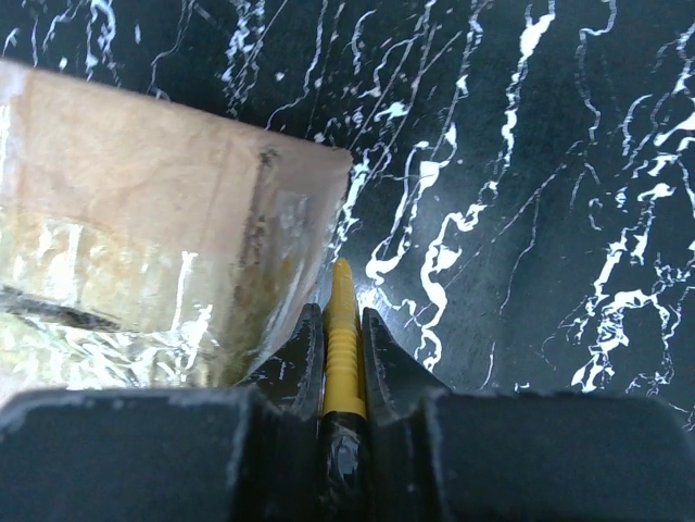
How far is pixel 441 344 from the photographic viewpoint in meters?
0.324

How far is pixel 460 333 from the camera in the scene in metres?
0.322

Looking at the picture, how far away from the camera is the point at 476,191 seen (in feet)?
0.979

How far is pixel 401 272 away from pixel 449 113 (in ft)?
0.378

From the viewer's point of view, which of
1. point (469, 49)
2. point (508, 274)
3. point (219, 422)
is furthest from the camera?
point (508, 274)

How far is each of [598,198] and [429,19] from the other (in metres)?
0.168

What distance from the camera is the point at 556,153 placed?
11.40 inches

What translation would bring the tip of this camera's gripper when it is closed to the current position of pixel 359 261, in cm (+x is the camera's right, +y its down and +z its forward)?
(0.8, -2.2, 16.5)

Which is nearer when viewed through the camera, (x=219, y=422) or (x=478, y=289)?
(x=219, y=422)

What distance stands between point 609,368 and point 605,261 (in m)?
0.084

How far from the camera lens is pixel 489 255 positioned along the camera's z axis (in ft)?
1.009

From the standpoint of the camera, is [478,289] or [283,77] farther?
[478,289]

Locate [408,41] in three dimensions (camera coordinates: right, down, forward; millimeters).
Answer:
(38, -148, 280)

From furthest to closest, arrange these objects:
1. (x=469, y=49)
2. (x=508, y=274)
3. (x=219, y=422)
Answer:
(x=508, y=274) → (x=469, y=49) → (x=219, y=422)

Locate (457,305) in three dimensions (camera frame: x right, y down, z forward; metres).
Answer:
(0.079, 0.029, 0.317)

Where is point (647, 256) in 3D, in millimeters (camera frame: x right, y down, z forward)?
(211, -7, 300)

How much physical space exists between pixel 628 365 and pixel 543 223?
13.0 cm

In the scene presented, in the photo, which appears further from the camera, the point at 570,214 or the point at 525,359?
the point at 525,359

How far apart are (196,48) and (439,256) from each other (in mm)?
223

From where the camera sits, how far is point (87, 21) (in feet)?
0.952

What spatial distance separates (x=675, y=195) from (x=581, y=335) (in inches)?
4.58

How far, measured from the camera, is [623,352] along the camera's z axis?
0.317 metres

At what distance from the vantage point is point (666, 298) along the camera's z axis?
1.004ft

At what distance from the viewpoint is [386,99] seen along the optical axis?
0.289m

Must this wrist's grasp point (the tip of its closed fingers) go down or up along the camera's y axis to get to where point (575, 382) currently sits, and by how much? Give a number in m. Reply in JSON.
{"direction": "down", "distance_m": 0.070}

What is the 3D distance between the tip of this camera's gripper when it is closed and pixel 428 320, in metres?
0.183

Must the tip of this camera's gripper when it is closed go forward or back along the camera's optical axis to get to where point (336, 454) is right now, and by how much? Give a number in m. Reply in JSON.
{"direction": "back", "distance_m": 0.066}
